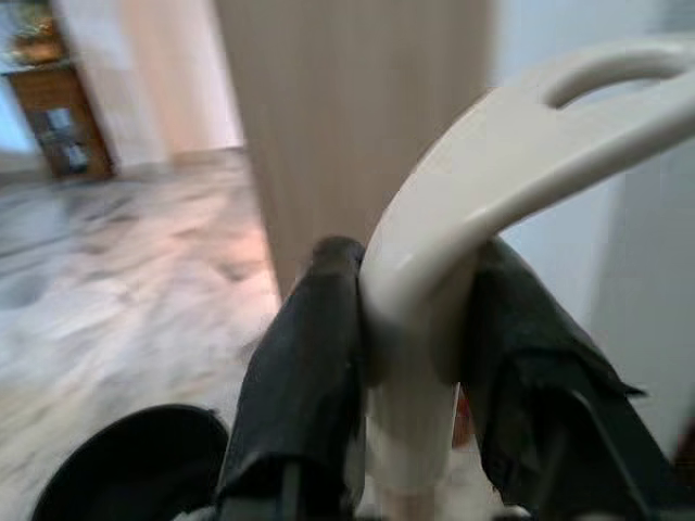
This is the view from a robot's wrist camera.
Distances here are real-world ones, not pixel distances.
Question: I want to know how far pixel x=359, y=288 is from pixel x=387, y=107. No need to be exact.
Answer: 794 mm

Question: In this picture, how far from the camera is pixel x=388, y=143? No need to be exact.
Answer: 839 mm

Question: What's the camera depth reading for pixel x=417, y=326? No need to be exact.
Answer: 68 mm

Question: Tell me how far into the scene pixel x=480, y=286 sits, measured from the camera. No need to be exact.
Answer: 67 mm

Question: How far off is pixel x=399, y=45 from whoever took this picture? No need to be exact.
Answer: 774 mm

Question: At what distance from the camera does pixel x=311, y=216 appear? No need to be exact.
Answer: 925 mm

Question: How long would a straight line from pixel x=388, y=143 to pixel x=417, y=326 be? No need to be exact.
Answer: 806 mm

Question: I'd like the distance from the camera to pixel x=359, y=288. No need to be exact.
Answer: 71 mm

